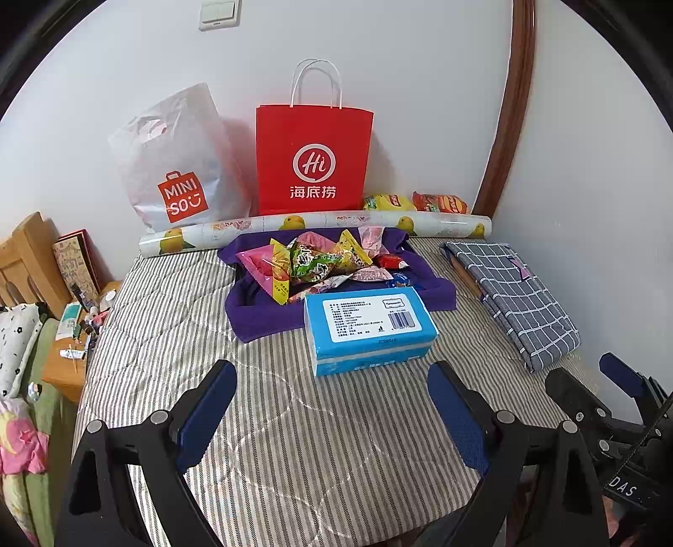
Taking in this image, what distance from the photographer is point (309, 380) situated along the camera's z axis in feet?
0.989

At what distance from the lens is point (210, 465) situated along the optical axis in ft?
0.679

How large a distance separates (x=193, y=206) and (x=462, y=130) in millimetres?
719

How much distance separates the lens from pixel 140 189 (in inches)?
14.92

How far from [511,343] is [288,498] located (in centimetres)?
41.0

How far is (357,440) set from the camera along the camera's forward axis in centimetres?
25.1

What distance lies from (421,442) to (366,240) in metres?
0.376

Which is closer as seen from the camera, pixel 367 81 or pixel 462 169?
pixel 367 81

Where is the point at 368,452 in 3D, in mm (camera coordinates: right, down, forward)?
(40, 173, 241)

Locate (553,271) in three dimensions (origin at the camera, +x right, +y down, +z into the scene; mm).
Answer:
(622, -61, 525)

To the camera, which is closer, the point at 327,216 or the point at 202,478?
the point at 202,478

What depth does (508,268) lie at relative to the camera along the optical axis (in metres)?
0.501

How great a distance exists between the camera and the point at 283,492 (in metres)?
0.199

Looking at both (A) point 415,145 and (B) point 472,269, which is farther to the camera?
(A) point 415,145

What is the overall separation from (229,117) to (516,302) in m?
0.711

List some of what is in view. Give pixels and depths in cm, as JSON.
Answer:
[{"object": "blue tissue pack", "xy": [368, 326], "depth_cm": 29.9}, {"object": "red paper bag", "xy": [313, 162], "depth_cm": 46.4}, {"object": "purple cloth", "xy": [261, 314], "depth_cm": 33.0}, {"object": "white plastic bag", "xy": [176, 168], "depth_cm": 37.0}, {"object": "fruit-print roll", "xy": [316, 224], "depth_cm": 50.1}]

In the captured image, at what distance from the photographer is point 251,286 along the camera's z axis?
0.398 meters

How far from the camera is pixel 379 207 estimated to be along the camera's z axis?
59.6 cm
